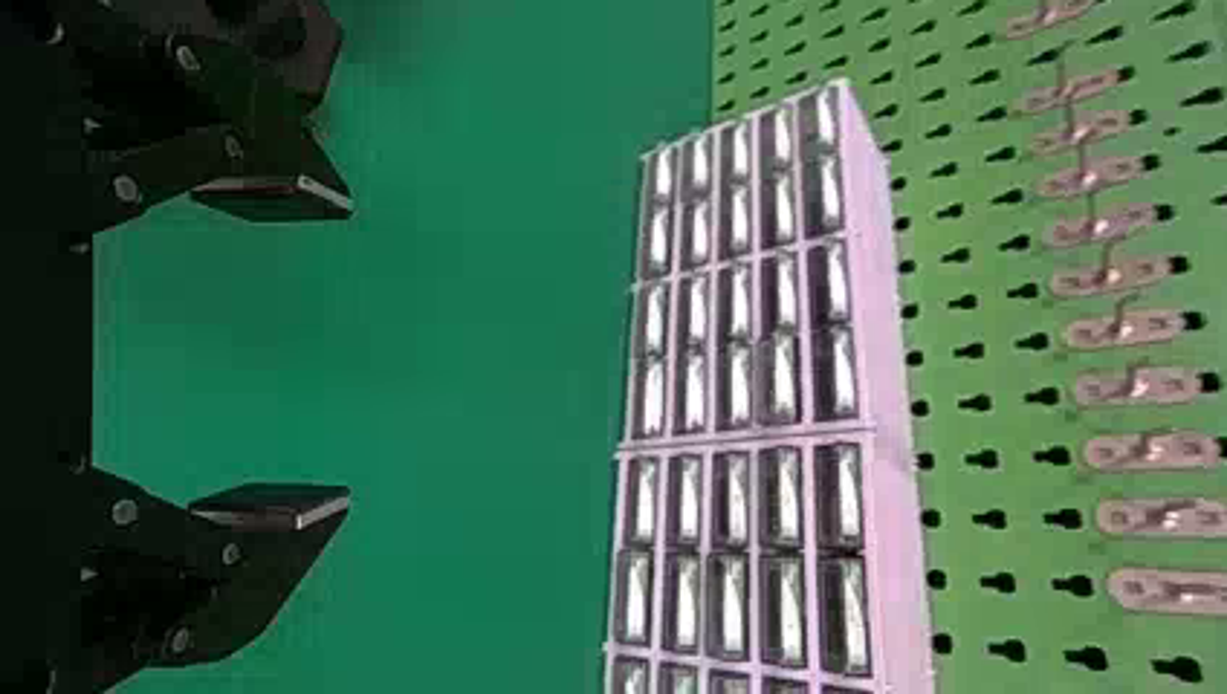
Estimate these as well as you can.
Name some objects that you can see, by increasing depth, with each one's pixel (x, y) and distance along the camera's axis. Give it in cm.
1. metal pegboard hook: [1173, 591], 43.7 cm
2. metal pegboard hook: [1164, 516], 45.2 cm
3. metal pegboard hook: [1150, 446], 46.8 cm
4. metal pegboard hook: [1135, 386], 48.6 cm
5. green pegboard: [1020, 562], 49.4 cm
6. metal pegboard hook: [1118, 328], 50.5 cm
7. metal pegboard hook: [1106, 270], 52.4 cm

